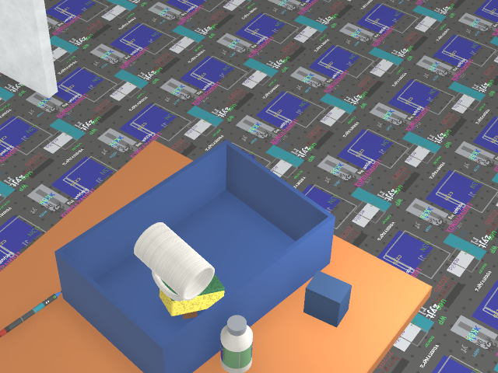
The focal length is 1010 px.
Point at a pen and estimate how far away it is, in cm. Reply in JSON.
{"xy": [29, 314], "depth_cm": 166.1}
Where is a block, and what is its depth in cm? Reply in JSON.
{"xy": [327, 298], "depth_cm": 162.7}
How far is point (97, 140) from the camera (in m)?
2.961
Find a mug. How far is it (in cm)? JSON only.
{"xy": [173, 263], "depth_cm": 152.9}
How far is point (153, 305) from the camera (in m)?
1.684
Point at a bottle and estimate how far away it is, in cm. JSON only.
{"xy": [236, 345], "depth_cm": 154.5}
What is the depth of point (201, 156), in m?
1.768
